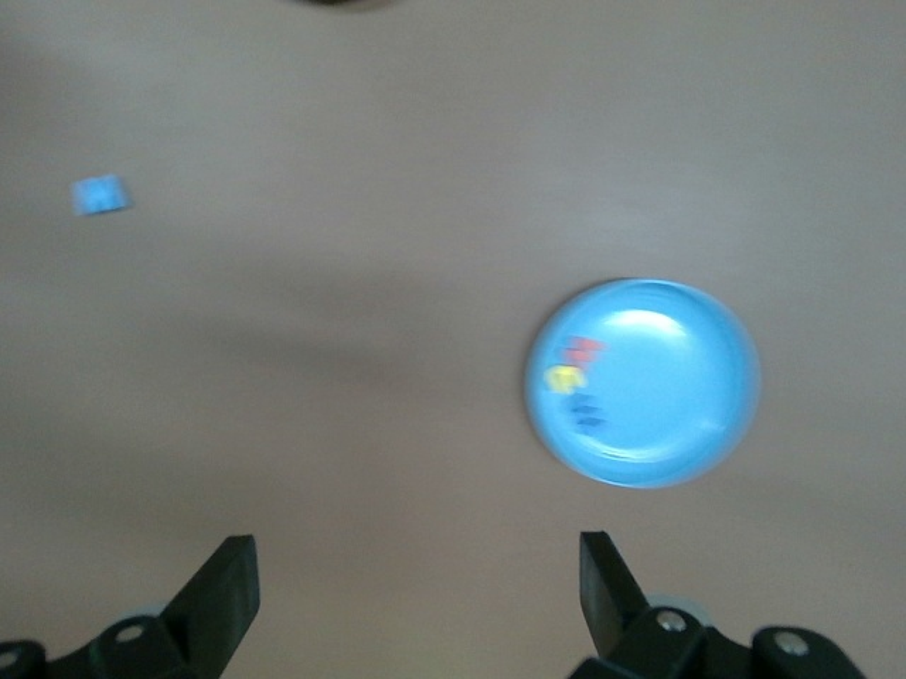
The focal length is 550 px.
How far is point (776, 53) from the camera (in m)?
0.469
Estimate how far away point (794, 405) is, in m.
0.520
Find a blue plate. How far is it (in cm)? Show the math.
Pixel: (643, 381)
Endpoints: (622, 484), (663, 280)
Apparent size = sqrt((663 - 622)^2 + (484 - 280)^2) = 208 px
True size ≈ 19.6 cm
Depth = focal length * true size / apparent size = 550 * 19.6 / 208 = 51.8 cm
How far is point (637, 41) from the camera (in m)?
0.473
